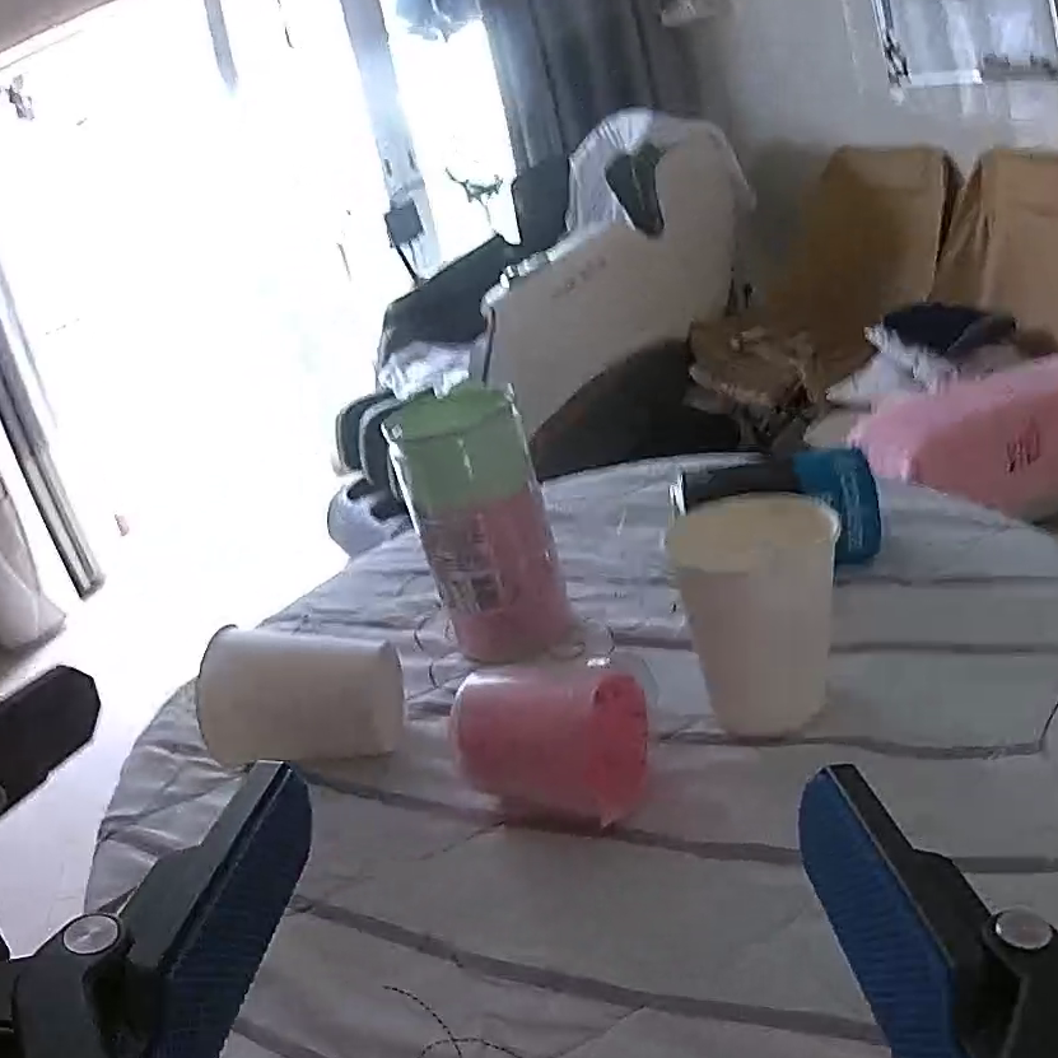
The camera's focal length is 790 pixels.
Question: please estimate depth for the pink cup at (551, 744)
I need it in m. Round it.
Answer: About 0.28 m

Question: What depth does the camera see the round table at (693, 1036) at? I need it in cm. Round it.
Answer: About 21 cm

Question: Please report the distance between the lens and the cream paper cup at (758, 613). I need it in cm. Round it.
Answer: About 30 cm

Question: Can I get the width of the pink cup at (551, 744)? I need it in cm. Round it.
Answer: About 8 cm

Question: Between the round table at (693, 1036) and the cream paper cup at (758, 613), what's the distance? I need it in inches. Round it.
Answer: About 6 in

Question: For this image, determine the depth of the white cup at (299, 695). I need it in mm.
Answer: About 348 mm

